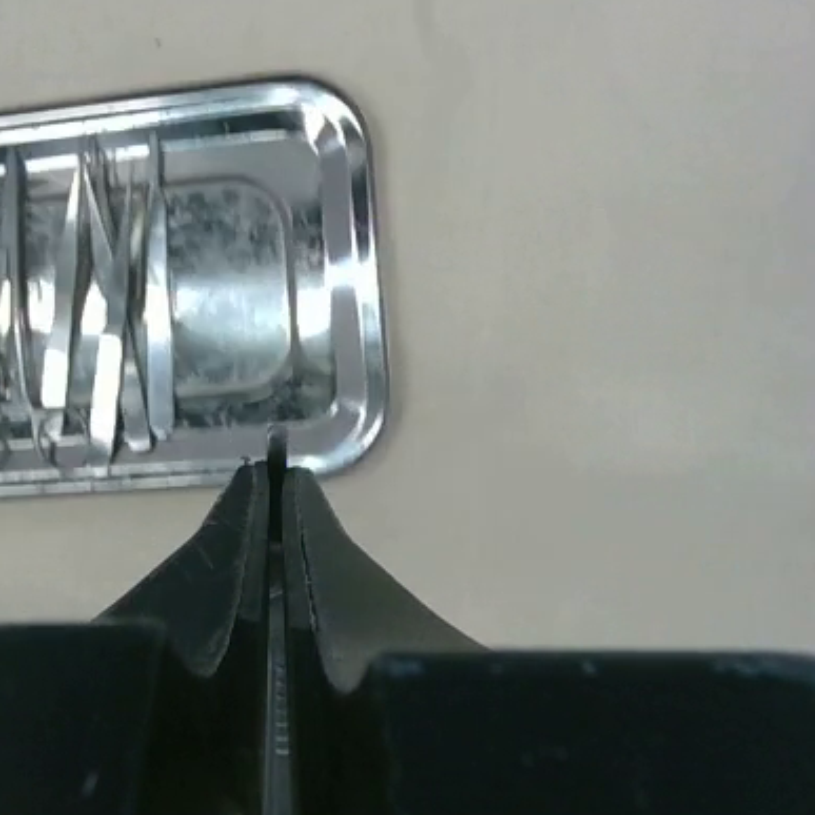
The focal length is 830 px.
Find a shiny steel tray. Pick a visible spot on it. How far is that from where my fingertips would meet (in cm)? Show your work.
Where the fingertips would meet: at (276, 488), depth: about 14.9 cm
Shiny steel tray: at (83, 295), depth: about 35.2 cm
Ahead = object depth - fingertip depth = 35.2 - 14.9 = 20.3 cm
Right of the fingertips: about -8.4 cm
Down from the fingertips: about -5.7 cm
Straight-line distance = sqrt(ahead^2 + right^2 + down^2) = sqrt(20.3^2 + (-8.4)^2 + (-5.7)^2) = 22.7 cm
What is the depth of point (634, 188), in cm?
32.3
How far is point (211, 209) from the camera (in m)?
0.345
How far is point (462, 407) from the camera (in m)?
0.335
